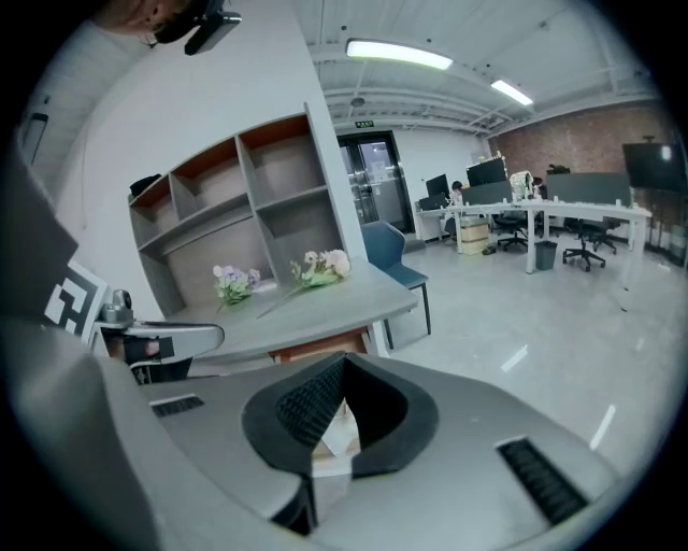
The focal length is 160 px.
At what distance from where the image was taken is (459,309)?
1.21 metres

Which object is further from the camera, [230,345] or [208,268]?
[208,268]

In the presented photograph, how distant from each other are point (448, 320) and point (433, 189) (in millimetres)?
2633

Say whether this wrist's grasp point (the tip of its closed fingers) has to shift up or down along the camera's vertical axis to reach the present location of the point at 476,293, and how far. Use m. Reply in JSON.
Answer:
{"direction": "down", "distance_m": 0.159}

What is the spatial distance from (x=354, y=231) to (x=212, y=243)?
630 mm

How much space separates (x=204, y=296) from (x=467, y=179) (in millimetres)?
5268

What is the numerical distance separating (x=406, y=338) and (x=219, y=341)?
1.23 m

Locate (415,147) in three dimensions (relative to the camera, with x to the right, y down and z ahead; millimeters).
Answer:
(1627, -2827, 2959)

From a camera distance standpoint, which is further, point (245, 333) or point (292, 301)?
point (292, 301)

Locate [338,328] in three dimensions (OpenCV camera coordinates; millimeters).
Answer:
(-10, 92, 251)

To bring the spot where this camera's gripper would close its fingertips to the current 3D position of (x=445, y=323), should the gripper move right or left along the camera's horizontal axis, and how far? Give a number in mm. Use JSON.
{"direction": "right", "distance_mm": 813}

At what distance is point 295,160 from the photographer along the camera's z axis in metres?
0.56

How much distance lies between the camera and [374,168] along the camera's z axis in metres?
3.09

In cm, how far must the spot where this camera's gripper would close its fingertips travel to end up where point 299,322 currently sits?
20.4

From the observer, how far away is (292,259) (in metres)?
0.66

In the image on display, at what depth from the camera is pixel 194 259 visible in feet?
1.93

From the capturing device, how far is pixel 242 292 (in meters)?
0.49

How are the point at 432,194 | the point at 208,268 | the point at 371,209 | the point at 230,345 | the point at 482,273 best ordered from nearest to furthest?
the point at 230,345
the point at 208,268
the point at 482,273
the point at 432,194
the point at 371,209

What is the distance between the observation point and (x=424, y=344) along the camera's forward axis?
100.5 centimetres

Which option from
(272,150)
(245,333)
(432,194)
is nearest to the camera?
(245,333)

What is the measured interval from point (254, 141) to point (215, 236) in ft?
1.38

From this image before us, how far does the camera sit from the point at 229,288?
0.47 meters

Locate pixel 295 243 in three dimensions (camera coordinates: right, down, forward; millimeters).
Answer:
(-204, -117, 648)

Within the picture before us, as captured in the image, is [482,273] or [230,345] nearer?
[230,345]

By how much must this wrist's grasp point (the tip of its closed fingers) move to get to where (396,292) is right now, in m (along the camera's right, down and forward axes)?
(0.110, -0.013, 0.201)

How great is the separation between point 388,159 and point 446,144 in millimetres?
1697

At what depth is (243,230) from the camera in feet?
1.96
